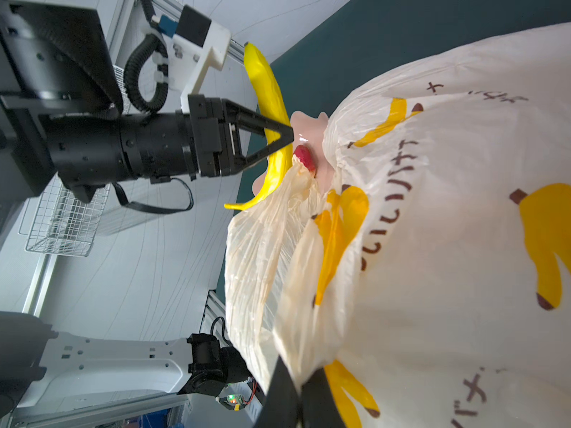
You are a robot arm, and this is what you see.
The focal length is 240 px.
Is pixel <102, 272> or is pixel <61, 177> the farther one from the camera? Pixel <102, 272>
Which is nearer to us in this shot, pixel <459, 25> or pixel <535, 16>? Pixel <535, 16>
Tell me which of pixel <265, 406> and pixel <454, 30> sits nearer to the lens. Pixel <265, 406>
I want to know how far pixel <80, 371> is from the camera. About 0.322 m
